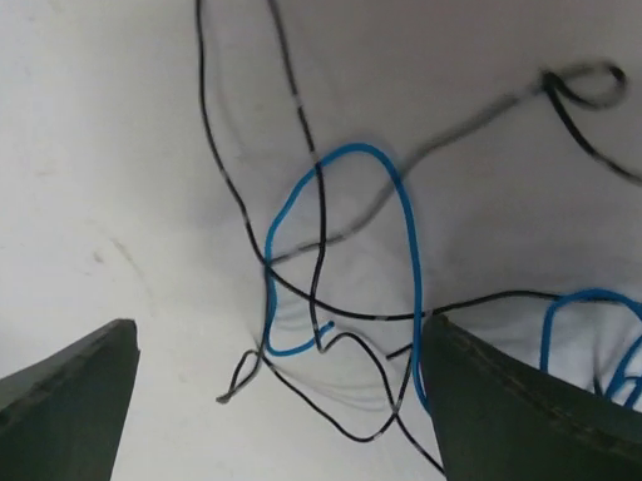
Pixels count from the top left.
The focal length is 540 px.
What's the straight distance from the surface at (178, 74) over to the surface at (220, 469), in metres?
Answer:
0.185 metres.
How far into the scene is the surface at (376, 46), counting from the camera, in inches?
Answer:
4.7 inches.
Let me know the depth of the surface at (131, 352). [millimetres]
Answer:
138 millimetres.
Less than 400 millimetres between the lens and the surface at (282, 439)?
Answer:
Yes.
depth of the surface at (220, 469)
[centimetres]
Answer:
24.8 centimetres.
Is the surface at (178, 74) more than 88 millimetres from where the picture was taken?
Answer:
Yes.
